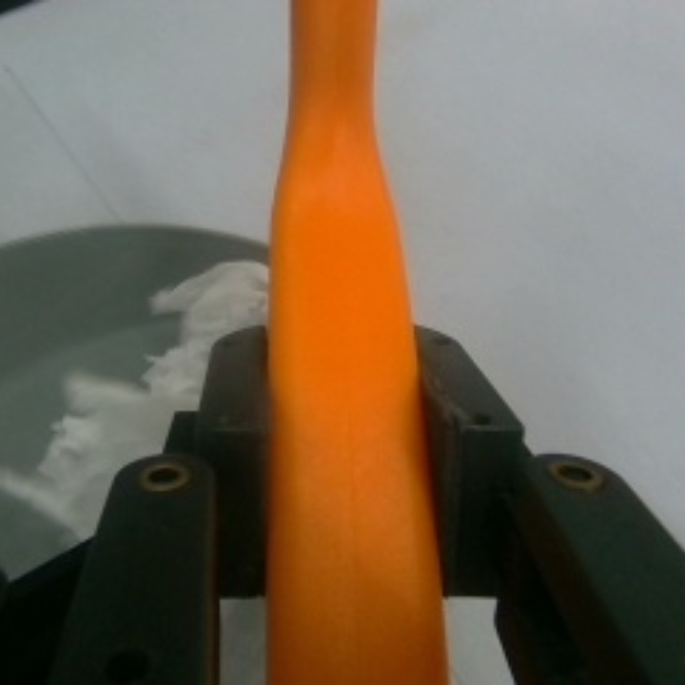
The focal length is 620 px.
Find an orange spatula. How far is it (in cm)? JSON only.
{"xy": [355, 572], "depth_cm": 7.5}
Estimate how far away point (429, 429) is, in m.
0.085
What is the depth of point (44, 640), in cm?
6.3
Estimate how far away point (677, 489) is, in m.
0.162
